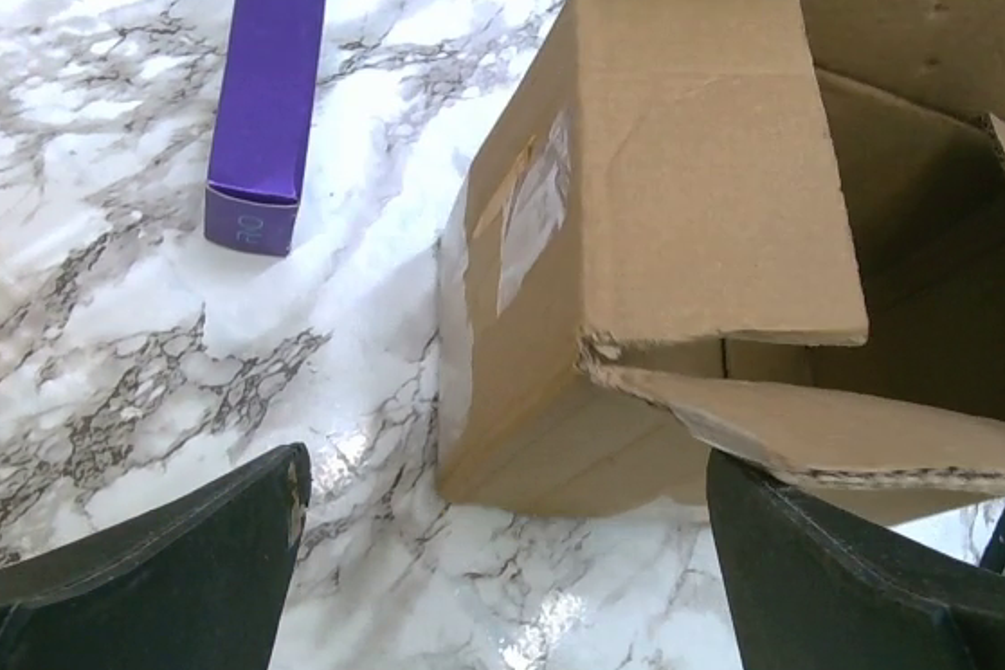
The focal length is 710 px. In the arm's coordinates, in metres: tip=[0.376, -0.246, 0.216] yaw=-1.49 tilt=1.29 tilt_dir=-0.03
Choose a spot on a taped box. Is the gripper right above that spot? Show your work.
Taped box: pixel (697, 213)
Going straight down, the gripper lands at: (359, 568)
Offset right in the image ~ 0.054 m
Offset up in the image ~ 0.076 m
Image right, in the arm's axes = (cos(yaw), sin(yaw)) = (cos(-1.49), sin(-1.49)) = (0.081, -0.997)
Image up, in the arm's axes = (-sin(yaw), cos(yaw)) = (0.997, 0.081)
Move = offset right * image right + offset up * image up = 0.054 * (0.081, -0.997) + 0.076 * (0.997, 0.081) = (0.080, -0.048) m
Goal = tip + move = (0.376, -0.246) + (0.080, -0.048) = (0.456, -0.294) m
Length of the move = sqrt(0.080**2 + (-0.048)**2) = 0.093 m
Lined up (within 0.02 m)? 0.093 >= 0.02, so no
